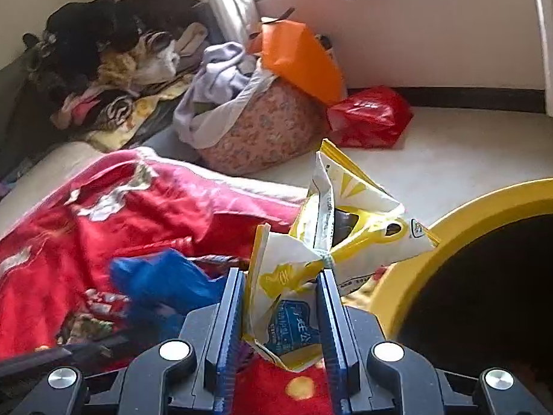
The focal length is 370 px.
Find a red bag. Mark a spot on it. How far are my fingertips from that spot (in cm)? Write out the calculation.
Where the fingertips would meet: at (284, 291), depth ≈ 12.9 cm
Red bag: at (375, 115), depth ≈ 143.7 cm
Forward = object depth - fingertip depth = 143.7 - 12.9 = 130.8 cm
Right of the fingertips ≈ 37.4 cm
Down from the fingertips ≈ -33.3 cm
Straight-line distance = √(forward² + right² + down²) = √(130.8² + 37.4² + (-33.3)²) = 140.1 cm
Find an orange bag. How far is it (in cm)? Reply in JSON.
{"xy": [295, 55], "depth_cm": 145.8}
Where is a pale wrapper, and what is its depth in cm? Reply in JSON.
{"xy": [281, 327], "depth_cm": 11.7}
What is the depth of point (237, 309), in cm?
10.0
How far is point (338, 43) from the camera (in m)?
1.624
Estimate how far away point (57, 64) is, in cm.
152.9
